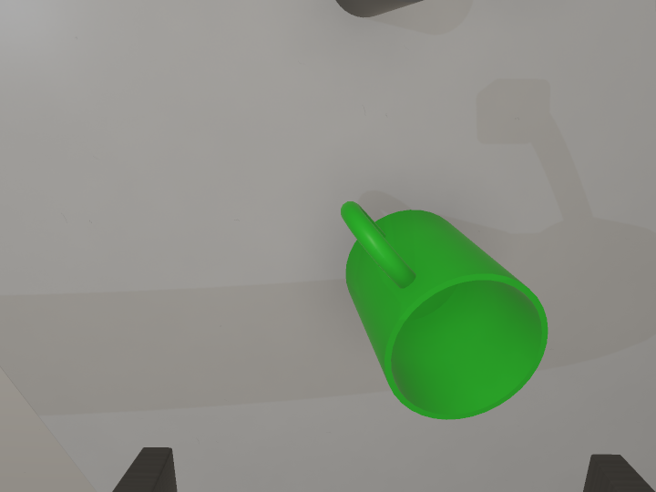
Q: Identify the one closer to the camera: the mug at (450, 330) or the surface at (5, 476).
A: the mug at (450, 330)
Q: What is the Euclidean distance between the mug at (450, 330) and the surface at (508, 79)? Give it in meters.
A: roughly 0.148 meters
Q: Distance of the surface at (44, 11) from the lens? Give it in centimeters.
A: roughly 21.6 centimeters
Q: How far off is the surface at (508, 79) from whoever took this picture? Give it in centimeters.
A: roughly 26.2 centimeters
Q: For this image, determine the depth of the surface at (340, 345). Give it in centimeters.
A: roughly 31.0 centimeters
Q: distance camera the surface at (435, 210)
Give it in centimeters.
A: roughly 28.4 centimeters
